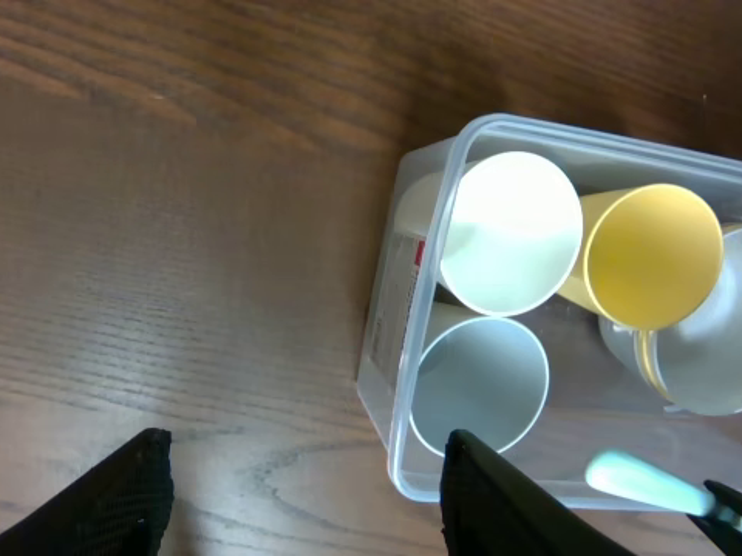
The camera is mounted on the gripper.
**teleop check: sideways distance from claw to the white cup located at column 483, row 383?
A) right 106 mm
B) left 106 mm**
A

**Tell me the along-axis distance from the gripper's tips to the yellow cup located at column 646, row 269.
A) 178 mm
B) 87 mm
C) 43 mm**
A

**Left/right offset of the yellow cup located at column 646, row 269 with respect to the end effector?
A) left 191 mm
B) right 191 mm**
B

**Suppose you drive the end effector forward by 120 mm. Would you still come up short of the white cup located at column 483, row 383?
A) Yes
B) No**
A

